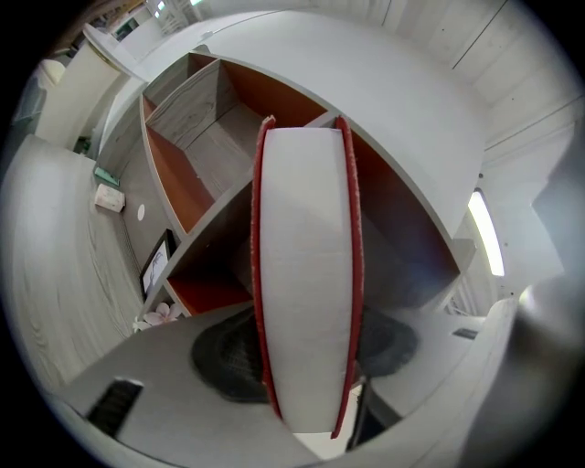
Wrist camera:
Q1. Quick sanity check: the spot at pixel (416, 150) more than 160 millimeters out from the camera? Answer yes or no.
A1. Yes

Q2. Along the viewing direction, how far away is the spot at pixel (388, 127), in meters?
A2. About 0.300 meters.

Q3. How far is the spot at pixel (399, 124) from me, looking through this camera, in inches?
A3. I'd estimate 11.8 inches.

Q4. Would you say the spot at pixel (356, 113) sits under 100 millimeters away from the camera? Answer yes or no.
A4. No

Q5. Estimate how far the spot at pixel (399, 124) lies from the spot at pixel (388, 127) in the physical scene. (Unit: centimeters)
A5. About 5.3 centimeters apart.

